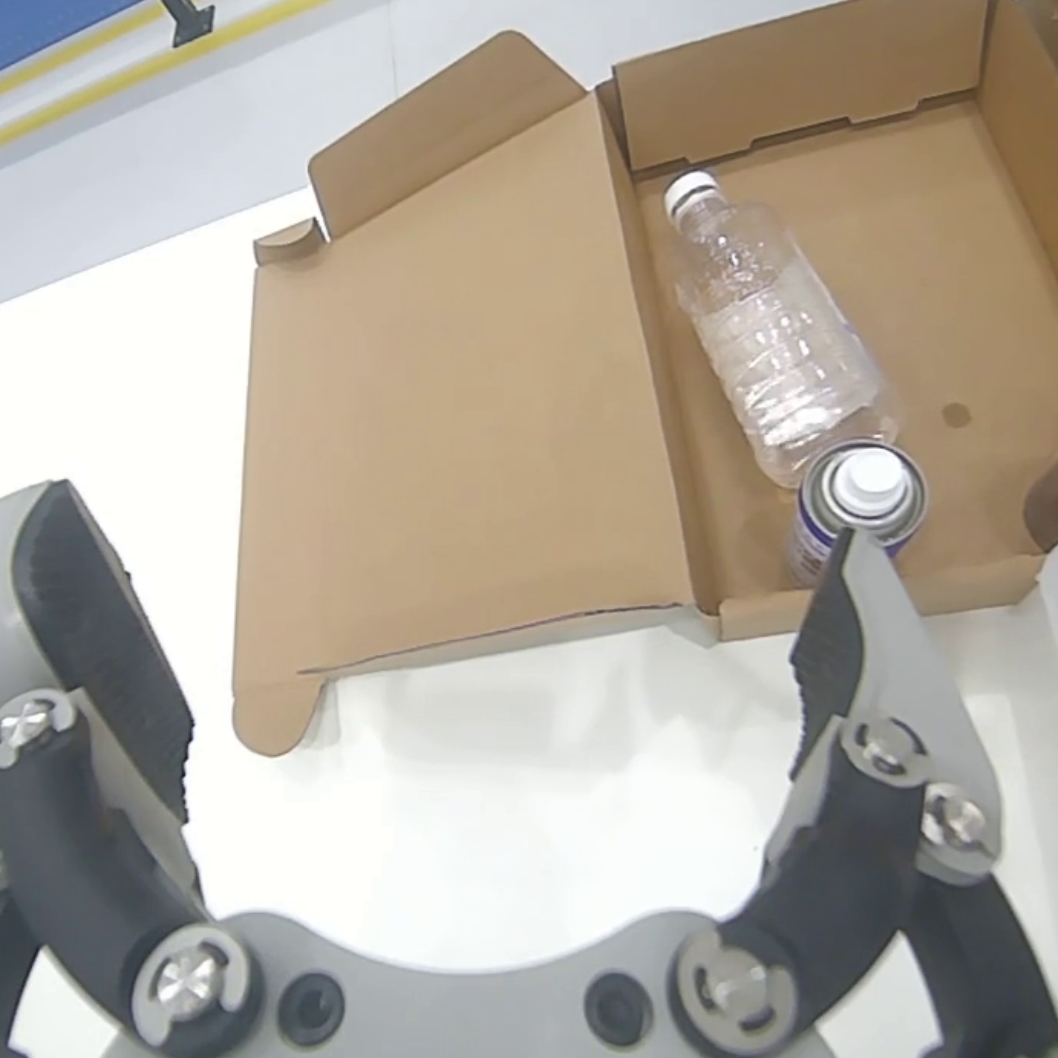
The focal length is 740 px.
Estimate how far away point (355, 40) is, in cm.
192.1
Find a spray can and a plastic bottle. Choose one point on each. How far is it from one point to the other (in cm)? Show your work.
Spray can: at (856, 484), depth ≈ 26.1 cm
Plastic bottle: at (803, 383), depth ≈ 33.5 cm
Gap across the image ≈ 4.9 cm
Depth gap = 33.5 - 26.1 = 7.4 cm
Distance = √(gap across the image² + depth gap²) = √(4.9² + 7.4²) = 8.9 cm
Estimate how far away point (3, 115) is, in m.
2.34
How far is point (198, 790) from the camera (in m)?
0.41
